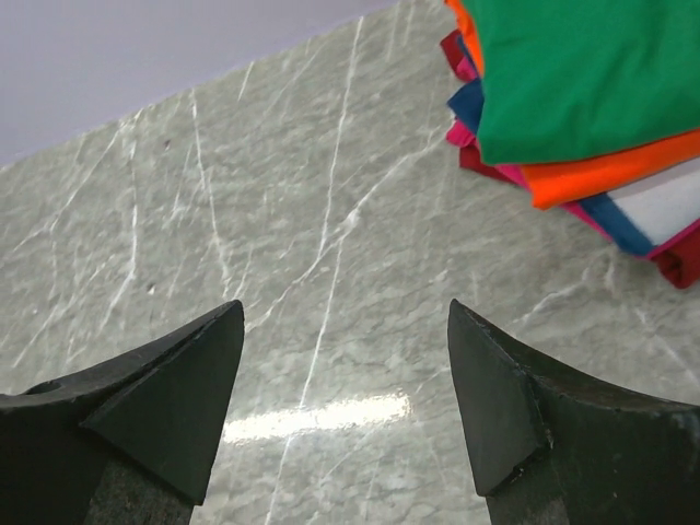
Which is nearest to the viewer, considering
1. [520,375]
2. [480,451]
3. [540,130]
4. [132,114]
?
[520,375]

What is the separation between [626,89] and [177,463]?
24.9cm

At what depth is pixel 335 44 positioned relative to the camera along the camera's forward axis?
50.8 cm

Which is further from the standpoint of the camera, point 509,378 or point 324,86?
point 324,86

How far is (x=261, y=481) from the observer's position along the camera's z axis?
338 millimetres

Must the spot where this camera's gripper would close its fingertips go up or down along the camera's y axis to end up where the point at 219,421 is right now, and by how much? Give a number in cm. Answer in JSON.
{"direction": "down", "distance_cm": 2.9}

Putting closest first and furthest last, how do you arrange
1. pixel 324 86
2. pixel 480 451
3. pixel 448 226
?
pixel 480 451
pixel 448 226
pixel 324 86

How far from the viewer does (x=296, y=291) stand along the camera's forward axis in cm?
39.4

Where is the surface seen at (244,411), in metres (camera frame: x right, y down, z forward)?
(-0.097, 0.130, 0.366)

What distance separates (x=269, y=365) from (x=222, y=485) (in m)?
0.101

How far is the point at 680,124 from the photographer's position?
0.209m

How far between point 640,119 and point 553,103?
0.042 m

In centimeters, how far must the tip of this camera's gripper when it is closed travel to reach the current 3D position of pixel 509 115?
15.6

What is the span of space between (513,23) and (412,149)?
0.159 metres

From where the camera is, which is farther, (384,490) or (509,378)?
(384,490)

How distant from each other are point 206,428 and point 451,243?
0.279 meters

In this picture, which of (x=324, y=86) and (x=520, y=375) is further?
(x=324, y=86)

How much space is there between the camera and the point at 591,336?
0.298m

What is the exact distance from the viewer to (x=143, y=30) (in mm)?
505

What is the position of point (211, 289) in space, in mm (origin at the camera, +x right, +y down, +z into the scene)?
(-147, 29, 429)

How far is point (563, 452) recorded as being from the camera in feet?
0.215

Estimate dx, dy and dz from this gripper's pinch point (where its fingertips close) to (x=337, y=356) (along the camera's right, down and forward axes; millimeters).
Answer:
(-12, 61, 208)

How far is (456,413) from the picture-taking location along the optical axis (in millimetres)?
308

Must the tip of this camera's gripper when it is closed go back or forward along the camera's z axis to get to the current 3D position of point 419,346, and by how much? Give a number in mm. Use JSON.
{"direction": "forward", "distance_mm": 187}

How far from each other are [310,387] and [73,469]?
0.300 meters

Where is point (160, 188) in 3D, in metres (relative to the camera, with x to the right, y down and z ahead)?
(-0.239, -0.086, 0.516)

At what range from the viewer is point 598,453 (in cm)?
5.6
